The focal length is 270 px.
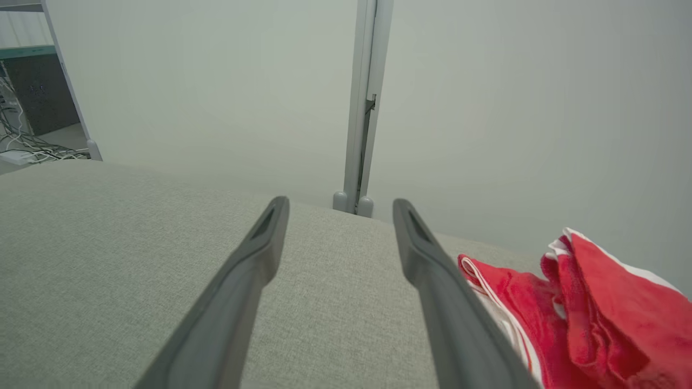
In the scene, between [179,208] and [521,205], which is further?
[521,205]

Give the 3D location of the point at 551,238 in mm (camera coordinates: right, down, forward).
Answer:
(488, 111, 612)

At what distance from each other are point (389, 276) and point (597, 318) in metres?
0.178

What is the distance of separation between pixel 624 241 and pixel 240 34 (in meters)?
0.997

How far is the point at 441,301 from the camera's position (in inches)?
2.66

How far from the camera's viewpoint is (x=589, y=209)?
56.0cm

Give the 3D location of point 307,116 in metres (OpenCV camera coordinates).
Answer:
(-0.090, -0.187, 0.660)

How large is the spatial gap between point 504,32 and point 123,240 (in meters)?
0.676

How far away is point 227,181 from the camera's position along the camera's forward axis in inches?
32.79

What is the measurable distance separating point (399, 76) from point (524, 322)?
0.490 m

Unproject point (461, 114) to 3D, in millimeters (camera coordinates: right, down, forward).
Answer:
(246, -162, 556)

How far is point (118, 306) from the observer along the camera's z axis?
0.769 feet

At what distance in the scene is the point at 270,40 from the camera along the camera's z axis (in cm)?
60.5

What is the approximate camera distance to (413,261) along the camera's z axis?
3.29 inches

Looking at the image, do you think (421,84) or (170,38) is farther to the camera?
(170,38)

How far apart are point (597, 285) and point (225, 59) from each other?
787 millimetres

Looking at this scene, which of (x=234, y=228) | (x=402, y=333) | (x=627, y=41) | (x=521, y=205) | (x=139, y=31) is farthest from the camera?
(x=139, y=31)

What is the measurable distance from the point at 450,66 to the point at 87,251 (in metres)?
0.636

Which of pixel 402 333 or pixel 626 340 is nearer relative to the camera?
pixel 626 340

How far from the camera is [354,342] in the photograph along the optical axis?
0.227 m

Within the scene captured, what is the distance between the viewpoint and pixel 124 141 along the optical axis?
0.903 m

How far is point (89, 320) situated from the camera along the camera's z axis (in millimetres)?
220

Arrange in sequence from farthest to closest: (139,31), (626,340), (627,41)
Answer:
(139,31), (627,41), (626,340)
